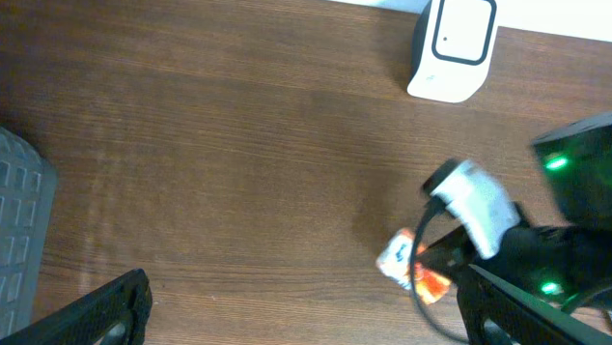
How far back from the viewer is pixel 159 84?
424 millimetres

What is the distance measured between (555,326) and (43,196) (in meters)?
0.463

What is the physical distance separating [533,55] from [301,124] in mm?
386

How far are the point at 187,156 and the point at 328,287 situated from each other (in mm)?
246

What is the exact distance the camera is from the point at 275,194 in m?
0.407

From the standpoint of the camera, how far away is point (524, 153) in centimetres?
45.1

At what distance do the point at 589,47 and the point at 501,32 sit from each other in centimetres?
14.9

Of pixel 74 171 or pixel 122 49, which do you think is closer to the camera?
pixel 74 171

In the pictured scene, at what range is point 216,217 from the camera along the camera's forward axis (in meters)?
0.394

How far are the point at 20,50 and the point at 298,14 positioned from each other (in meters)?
0.379

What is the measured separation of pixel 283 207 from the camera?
0.404m

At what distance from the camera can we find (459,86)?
0.417 metres

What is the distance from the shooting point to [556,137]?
19.7 centimetres

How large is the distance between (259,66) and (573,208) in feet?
1.253

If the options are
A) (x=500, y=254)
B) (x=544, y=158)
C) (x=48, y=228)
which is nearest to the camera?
(x=544, y=158)

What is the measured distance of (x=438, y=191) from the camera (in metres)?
0.265

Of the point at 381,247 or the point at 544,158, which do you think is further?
the point at 381,247

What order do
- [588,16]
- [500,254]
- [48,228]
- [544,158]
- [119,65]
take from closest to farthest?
[544,158] → [500,254] → [48,228] → [119,65] → [588,16]

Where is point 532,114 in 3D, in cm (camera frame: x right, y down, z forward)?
(34.0, -8.7, 46.5)

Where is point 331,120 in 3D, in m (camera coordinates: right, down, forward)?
(0.036, -0.072, 0.435)

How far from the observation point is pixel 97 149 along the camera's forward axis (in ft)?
1.308

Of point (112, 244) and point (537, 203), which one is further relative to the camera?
point (537, 203)

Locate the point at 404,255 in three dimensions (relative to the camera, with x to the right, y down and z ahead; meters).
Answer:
(0.118, 0.099, 0.371)
